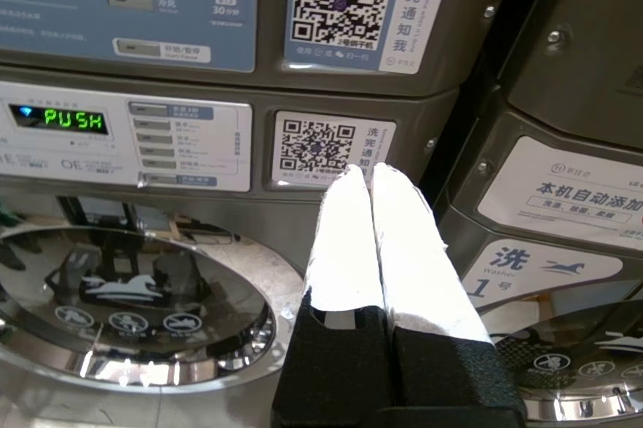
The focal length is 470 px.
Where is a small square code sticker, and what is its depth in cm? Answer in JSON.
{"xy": [318, 146], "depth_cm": 40.8}
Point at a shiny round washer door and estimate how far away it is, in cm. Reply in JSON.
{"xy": [108, 292], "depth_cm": 61.7}
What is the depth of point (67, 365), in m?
0.749
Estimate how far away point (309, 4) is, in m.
0.306
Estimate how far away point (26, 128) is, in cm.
37.4
